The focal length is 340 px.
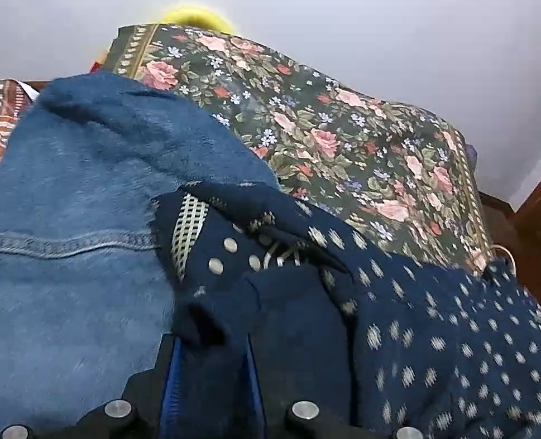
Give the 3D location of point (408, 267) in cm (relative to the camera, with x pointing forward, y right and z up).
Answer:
(23.7, 10.3, -3.3)

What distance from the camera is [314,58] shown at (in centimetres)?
121.3

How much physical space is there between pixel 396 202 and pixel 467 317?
0.22m

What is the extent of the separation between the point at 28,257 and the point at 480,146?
1.95 m

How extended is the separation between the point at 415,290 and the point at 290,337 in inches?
4.58

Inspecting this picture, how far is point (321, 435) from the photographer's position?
66 millimetres

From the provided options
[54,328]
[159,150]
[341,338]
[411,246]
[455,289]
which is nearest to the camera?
[54,328]

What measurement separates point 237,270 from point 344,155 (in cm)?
36.8

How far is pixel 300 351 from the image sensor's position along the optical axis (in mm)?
151

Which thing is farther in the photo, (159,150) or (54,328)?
(159,150)

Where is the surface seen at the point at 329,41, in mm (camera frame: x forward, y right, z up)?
(1168, 244, 675)

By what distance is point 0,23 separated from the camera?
83.4cm

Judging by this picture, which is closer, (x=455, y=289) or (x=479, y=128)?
(x=455, y=289)

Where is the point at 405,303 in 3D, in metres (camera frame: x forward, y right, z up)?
(0.205, 0.088, -0.051)

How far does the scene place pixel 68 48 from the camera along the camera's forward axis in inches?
39.77

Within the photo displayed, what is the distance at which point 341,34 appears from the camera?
1.15 m

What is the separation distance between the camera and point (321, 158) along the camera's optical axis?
0.48 m

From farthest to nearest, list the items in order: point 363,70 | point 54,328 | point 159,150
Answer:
point 363,70 → point 159,150 → point 54,328

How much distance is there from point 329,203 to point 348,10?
3.528ft

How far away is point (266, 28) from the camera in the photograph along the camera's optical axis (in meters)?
1.11

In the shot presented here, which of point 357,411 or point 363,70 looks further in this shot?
point 363,70

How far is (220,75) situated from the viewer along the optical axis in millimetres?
450

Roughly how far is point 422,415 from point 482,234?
20.80 inches
